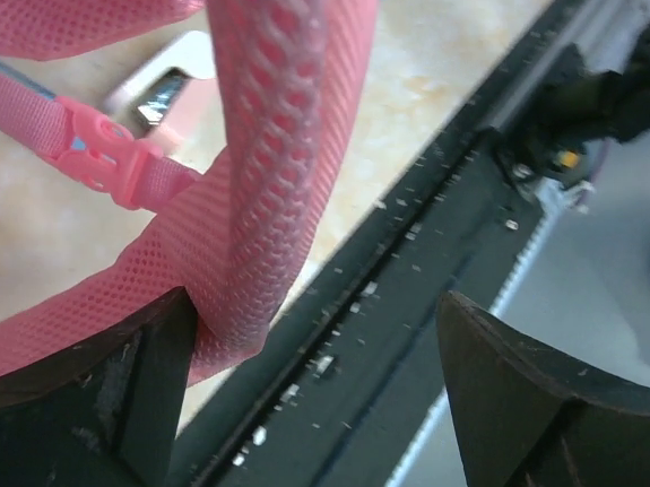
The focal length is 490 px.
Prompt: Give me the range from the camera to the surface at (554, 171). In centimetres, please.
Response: about 49.2 centimetres

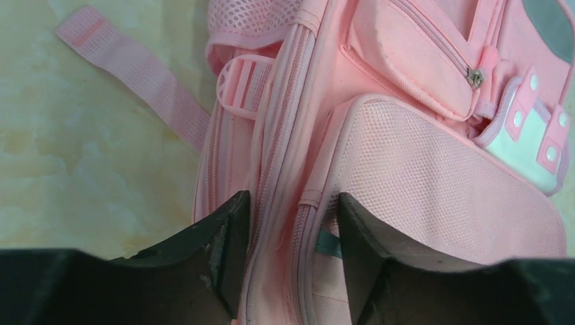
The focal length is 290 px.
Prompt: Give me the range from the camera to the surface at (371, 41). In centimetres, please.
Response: about 14.7 centimetres

